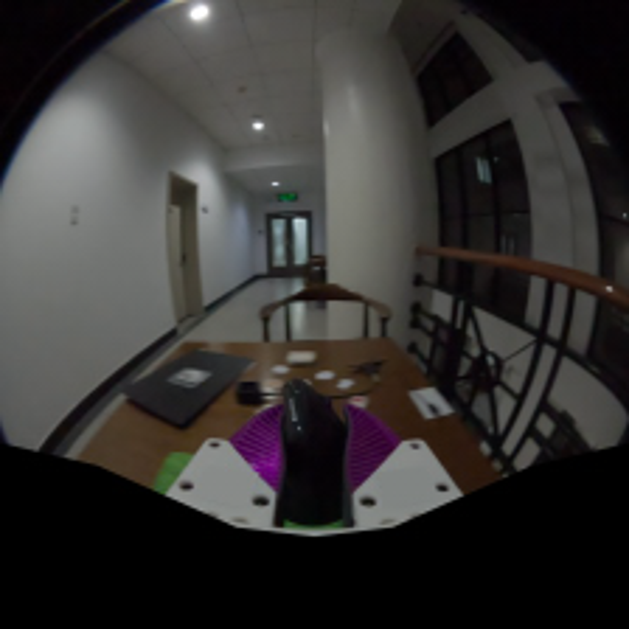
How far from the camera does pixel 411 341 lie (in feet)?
5.340

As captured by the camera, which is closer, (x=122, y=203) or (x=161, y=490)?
(x=161, y=490)

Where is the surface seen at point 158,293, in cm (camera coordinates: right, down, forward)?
(-173.3, -22.4, 232.2)

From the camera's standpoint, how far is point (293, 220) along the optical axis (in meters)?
6.427

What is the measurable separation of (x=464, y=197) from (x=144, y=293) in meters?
5.888

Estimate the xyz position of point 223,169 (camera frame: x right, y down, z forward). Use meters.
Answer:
(-1.703, -2.670, 3.763)

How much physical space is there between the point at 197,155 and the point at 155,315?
234.3 centimetres

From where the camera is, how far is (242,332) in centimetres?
292.4

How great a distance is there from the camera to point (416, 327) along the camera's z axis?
1566 millimetres

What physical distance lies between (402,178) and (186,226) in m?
3.017

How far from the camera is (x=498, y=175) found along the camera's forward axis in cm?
299.0

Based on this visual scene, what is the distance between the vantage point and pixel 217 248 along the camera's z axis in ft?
13.367

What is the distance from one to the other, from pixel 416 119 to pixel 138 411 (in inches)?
86.57

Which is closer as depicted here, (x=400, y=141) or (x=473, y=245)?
(x=400, y=141)

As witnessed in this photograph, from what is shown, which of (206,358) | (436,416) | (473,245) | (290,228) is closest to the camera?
(436,416)

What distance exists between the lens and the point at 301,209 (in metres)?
6.344

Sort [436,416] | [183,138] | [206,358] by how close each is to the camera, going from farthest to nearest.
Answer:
1. [183,138]
2. [206,358]
3. [436,416]

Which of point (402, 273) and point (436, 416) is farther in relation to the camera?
point (402, 273)

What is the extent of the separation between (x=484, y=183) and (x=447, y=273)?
7.350ft

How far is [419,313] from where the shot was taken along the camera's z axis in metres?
1.526

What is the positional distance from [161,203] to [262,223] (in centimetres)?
450.7

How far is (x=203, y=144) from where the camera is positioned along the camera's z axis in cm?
276.4

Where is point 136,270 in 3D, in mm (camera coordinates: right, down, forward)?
(-1714, -409, 1865)
